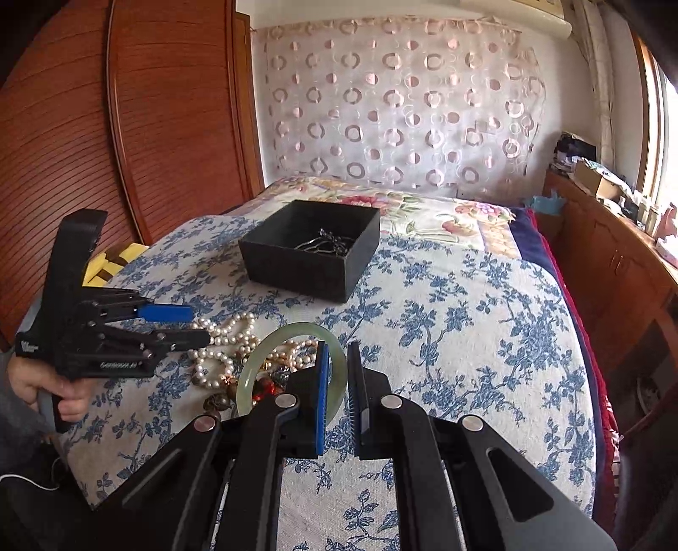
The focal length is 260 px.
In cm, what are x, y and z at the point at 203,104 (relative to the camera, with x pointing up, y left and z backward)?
(83.9, 62.0, -87.2)

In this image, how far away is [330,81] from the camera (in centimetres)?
159.0

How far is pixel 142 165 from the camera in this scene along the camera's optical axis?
695 mm

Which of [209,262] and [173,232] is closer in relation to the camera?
[209,262]

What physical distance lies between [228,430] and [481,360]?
0.208 m

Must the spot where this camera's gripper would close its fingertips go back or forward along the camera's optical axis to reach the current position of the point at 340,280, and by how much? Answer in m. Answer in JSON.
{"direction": "forward", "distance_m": 0.116}

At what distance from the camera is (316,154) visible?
203.1 cm

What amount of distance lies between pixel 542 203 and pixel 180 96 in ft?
6.790

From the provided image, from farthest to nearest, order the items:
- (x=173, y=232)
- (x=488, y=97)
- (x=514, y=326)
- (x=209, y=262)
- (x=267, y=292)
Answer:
(x=488, y=97), (x=173, y=232), (x=209, y=262), (x=267, y=292), (x=514, y=326)

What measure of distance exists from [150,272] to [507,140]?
7.125 feet

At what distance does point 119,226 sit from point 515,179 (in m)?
2.421

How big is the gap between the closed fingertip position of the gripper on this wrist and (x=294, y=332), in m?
0.033

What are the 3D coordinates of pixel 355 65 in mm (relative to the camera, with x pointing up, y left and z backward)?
(1679, -135, -1454)

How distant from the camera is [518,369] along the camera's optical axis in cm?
18.5

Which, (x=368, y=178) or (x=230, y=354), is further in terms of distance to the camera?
(x=368, y=178)

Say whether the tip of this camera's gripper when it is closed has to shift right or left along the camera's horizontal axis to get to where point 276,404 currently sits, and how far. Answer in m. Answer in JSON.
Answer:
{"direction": "left", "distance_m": 0.021}

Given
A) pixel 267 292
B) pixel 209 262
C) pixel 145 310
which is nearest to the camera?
pixel 145 310

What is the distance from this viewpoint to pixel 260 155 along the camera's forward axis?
2.154m

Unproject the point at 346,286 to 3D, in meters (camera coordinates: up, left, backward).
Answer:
(-0.001, -0.009, -0.254)

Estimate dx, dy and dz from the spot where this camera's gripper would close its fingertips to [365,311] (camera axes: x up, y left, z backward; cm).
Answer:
(1.1, -2.6, -12.7)

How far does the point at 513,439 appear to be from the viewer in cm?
13.7

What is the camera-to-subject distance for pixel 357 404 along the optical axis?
0.080m

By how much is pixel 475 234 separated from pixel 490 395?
95.0 centimetres

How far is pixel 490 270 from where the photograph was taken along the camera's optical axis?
300mm

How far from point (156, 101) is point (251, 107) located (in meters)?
1.427

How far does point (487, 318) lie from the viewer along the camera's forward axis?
0.236m

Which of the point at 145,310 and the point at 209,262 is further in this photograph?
the point at 209,262
